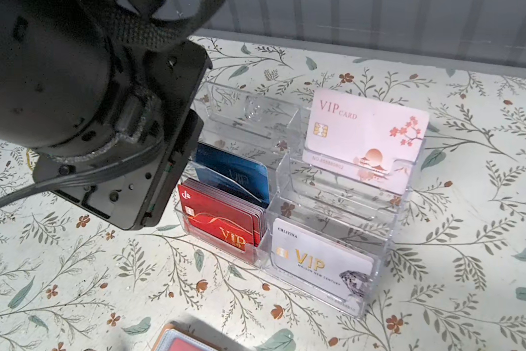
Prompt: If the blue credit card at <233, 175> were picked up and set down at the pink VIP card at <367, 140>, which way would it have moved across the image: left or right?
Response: right

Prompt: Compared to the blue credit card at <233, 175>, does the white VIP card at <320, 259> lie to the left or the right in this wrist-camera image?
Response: right

